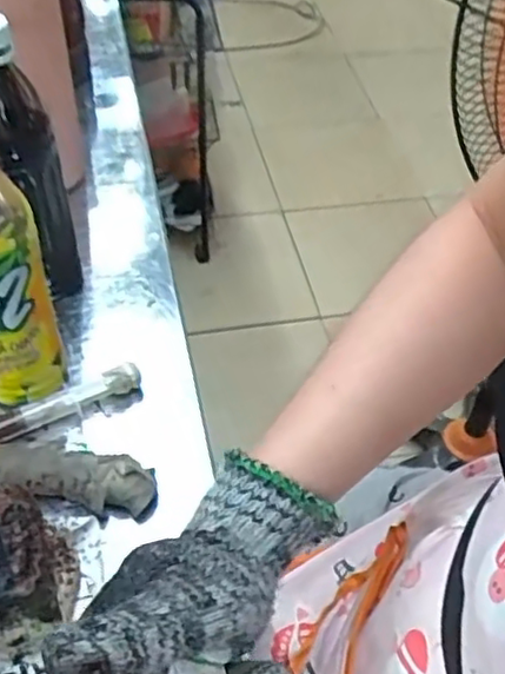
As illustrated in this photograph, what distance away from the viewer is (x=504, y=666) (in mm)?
257

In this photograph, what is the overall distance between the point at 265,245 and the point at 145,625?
63.11 inches

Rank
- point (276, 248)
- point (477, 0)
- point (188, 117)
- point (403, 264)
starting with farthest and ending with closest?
point (276, 248) → point (188, 117) → point (477, 0) → point (403, 264)

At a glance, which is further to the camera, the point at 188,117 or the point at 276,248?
the point at 276,248

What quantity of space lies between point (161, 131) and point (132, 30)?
27.0 cm

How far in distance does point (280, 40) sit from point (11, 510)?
2.349 m

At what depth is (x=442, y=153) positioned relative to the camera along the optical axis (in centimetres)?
198.1

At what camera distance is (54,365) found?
530 millimetres

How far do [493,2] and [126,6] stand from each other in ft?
2.549

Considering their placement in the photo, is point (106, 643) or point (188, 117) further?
point (188, 117)

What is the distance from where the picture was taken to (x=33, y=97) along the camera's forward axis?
55.1cm

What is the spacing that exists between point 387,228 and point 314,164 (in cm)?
28.0

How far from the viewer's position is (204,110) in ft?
5.311

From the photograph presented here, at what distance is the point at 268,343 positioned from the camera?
1.656 m

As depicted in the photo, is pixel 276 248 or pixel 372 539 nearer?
pixel 372 539

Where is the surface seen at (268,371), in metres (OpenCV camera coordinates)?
(0.038, 0.080, 1.664)

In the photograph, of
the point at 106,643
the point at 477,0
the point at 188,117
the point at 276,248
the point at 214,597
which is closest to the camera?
the point at 106,643

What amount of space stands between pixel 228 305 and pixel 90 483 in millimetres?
1201

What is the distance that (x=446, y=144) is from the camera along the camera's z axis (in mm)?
1990

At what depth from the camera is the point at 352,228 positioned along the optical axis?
1893 mm

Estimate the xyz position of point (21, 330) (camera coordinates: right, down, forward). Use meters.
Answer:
(-0.151, -0.003, 0.494)

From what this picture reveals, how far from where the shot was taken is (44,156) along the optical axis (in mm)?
544

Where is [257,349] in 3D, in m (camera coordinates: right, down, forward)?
(0.011, 0.030, 1.646)
